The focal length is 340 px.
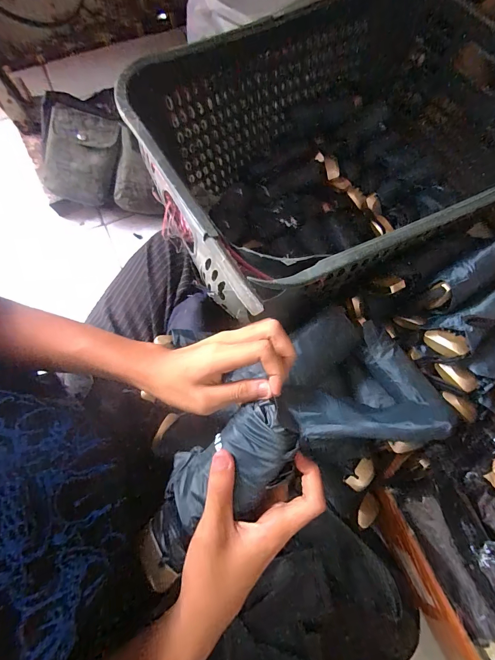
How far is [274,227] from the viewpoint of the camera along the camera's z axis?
638 mm

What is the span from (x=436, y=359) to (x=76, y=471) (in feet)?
1.327

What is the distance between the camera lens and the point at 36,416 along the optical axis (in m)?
0.301

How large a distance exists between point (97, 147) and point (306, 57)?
1.342 feet

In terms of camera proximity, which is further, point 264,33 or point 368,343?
point 264,33

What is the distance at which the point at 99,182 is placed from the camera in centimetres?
65.9

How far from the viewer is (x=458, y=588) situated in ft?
1.191

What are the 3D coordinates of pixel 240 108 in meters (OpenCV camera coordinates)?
(-0.009, -0.382, 0.555)

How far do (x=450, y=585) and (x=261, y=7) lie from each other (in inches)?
35.10

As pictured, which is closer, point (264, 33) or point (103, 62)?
point (264, 33)

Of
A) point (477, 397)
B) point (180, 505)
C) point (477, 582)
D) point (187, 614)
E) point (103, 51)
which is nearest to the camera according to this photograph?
point (187, 614)

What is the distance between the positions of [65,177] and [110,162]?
90mm

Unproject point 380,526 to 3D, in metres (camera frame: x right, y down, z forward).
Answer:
(0.159, 0.227, 0.404)

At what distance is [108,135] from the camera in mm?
632

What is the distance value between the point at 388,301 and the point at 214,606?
1.141 ft

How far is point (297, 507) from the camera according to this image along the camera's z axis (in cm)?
26.6

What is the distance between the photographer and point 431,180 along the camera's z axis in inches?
23.13

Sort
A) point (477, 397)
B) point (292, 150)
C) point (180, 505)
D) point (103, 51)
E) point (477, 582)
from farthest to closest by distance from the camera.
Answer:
1. point (103, 51)
2. point (292, 150)
3. point (477, 397)
4. point (477, 582)
5. point (180, 505)

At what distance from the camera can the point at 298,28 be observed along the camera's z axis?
0.483 m

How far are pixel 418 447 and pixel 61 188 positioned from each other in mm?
749

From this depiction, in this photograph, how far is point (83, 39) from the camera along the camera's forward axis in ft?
2.458

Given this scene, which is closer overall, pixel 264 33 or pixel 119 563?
pixel 119 563

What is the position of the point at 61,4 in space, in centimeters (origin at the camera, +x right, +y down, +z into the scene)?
(-35.4, -63.3, 63.8)
